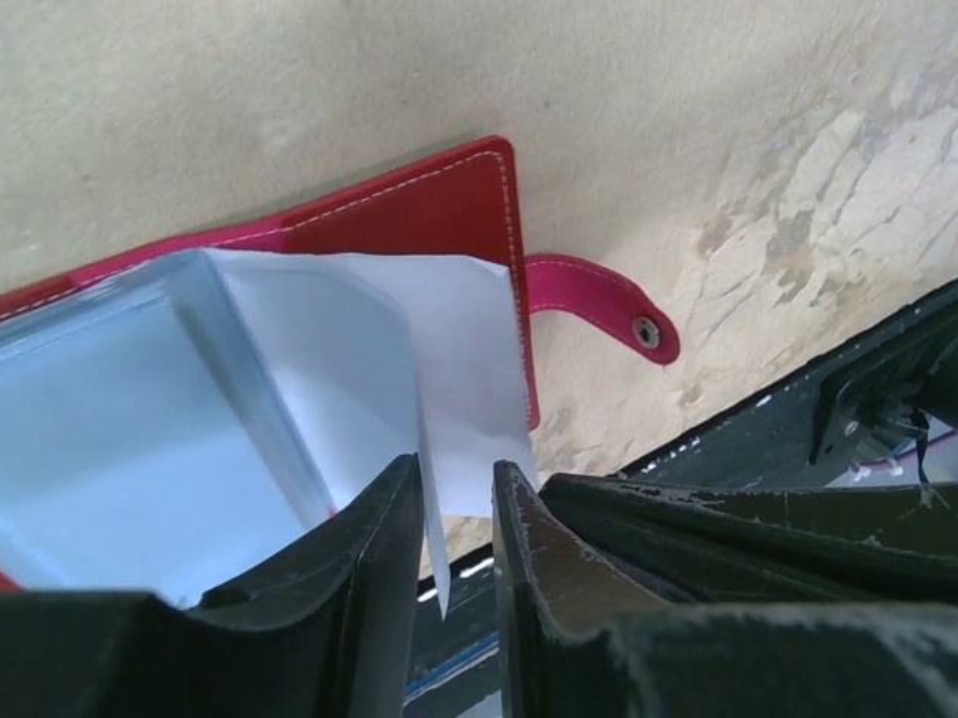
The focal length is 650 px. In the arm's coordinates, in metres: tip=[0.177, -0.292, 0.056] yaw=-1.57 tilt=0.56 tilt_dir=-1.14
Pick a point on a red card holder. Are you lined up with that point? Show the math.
Red card holder: pixel (436, 208)
Going straight down, the gripper lands at: (454, 466)
Error right in the image: about 0.018 m, after correcting for the viewing angle (in raw pixels, the point is left of the landing spot)
Error up in the image: about 0.044 m
Image right, in the arm's axes = (cos(yaw), sin(yaw)) = (cos(-1.57), sin(-1.57)) = (0.001, -1.000)
Image up, in the arm's axes = (-sin(yaw), cos(yaw)) = (1.000, 0.001)
Move = error right * image right + error up * image up = 0.018 * (0.001, -1.000) + 0.044 * (1.000, 0.001) = (0.044, -0.018) m
Target = tip + move = (0.177, -0.292) + (0.044, -0.018) = (0.221, -0.310) m
Distance to move = sqrt(0.044^2 + (-0.018)^2) = 0.048 m
Lined up (within 0.02 m)? 0.048 >= 0.02, so no
